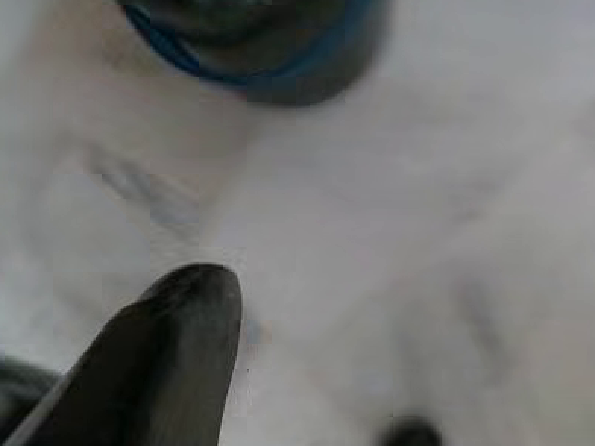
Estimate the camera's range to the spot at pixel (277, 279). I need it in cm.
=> 67.5 cm
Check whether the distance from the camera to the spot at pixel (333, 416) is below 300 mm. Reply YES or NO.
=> NO
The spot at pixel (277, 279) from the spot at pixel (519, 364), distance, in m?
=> 0.274 m
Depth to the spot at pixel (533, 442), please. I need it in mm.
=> 599 mm
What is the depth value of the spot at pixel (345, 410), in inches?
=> 25.1 in
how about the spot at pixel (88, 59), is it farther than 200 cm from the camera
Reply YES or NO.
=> NO
